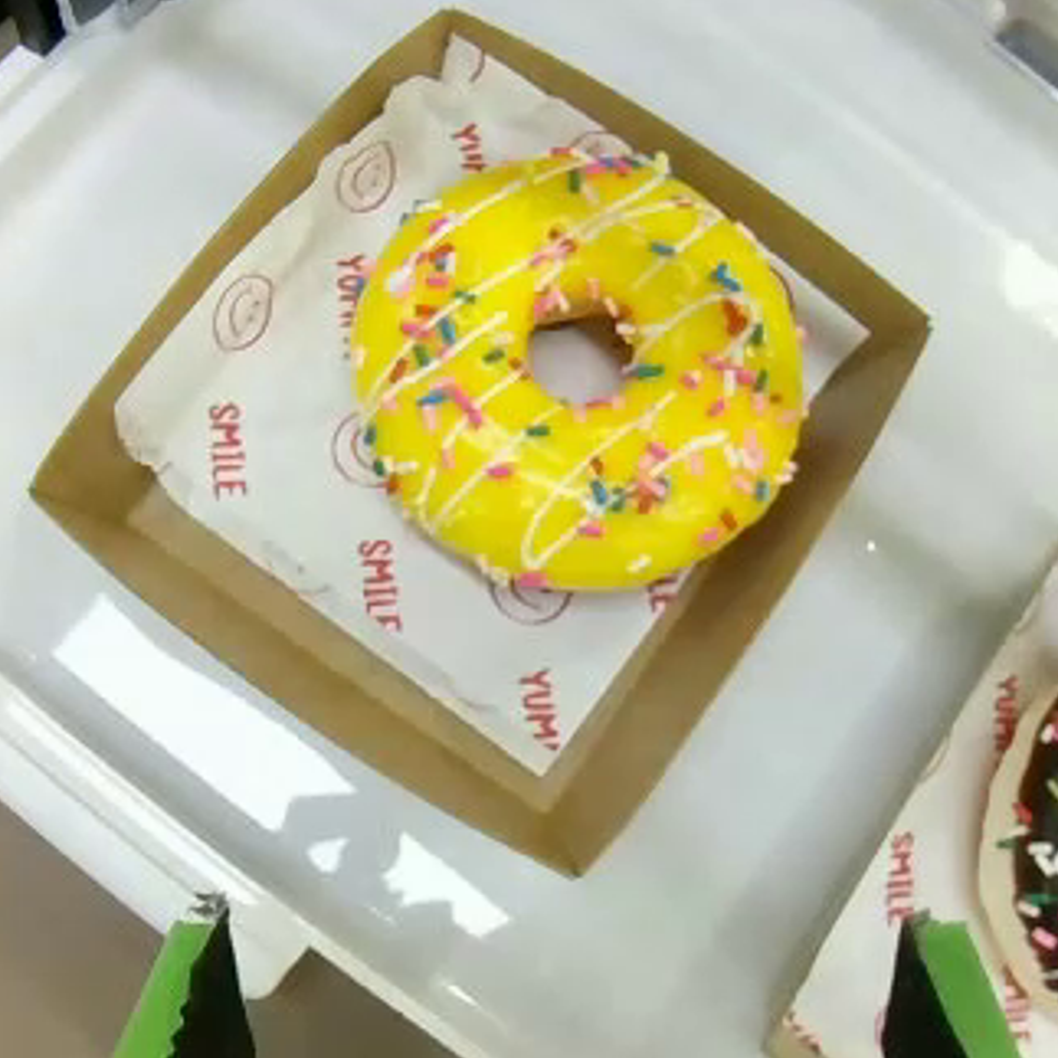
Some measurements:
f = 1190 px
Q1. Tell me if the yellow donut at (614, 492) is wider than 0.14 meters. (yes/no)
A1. No

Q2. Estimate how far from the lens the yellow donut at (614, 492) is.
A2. 0.224 meters

